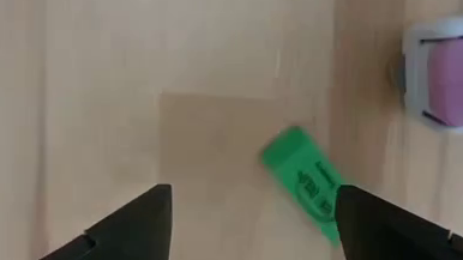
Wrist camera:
**Give the green eraser's location relative to the fingertip point as (x, y, z) in inches; axes follow the camera with x right, y down, z forward.**
(0.9, 0.0, 1.8)

